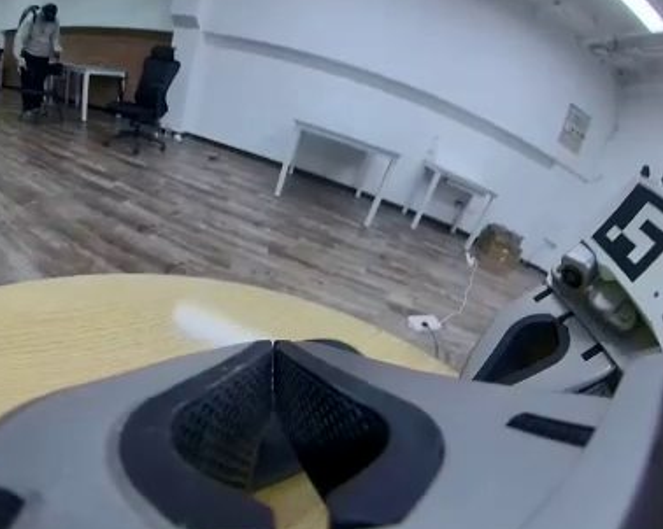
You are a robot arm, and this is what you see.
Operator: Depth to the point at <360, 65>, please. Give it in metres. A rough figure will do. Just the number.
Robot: 2.6
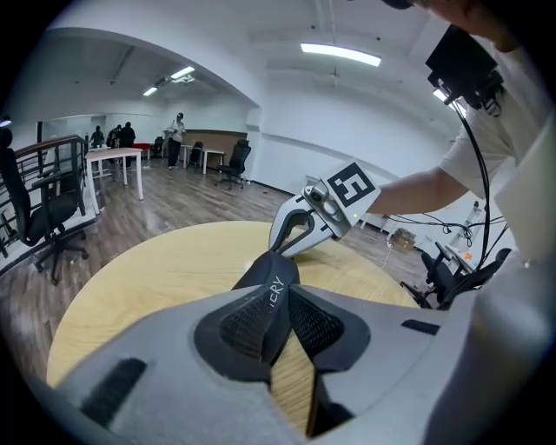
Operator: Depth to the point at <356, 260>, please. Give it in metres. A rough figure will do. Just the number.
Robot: 0.3
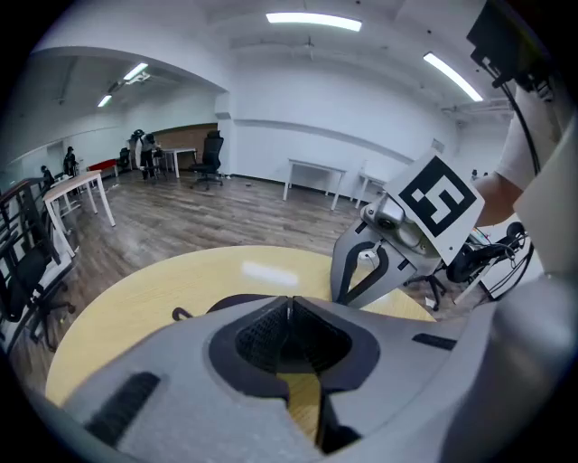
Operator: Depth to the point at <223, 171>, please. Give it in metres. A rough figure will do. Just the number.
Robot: 3.3
